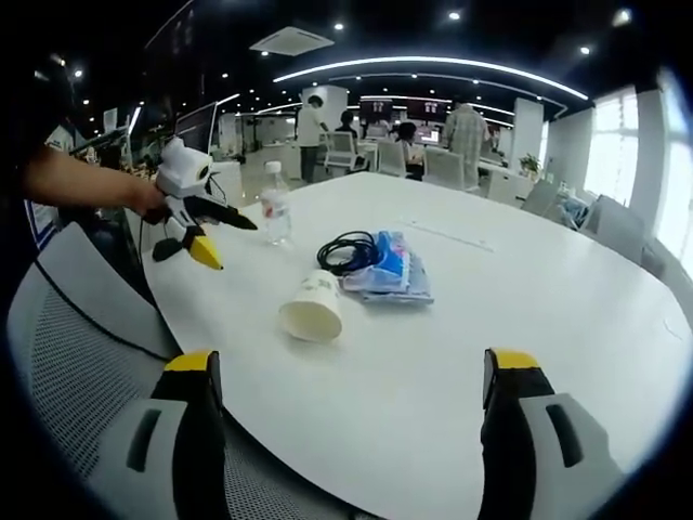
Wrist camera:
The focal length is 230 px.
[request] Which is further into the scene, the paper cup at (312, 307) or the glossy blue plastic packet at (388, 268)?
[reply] The glossy blue plastic packet, I'd say.
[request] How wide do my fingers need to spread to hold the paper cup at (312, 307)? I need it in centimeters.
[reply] Looks like 7.1 centimeters.
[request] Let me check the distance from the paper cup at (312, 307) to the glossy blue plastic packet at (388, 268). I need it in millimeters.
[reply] It comes to 142 millimeters.
